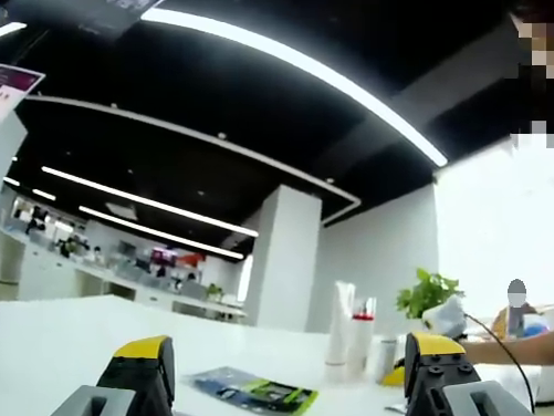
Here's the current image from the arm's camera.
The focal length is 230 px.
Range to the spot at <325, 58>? 1932 mm.
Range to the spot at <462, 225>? 2133 mm.
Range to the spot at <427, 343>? 78 mm.
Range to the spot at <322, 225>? 4902 mm.
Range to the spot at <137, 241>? 5610 mm.
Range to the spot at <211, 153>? 3557 mm.
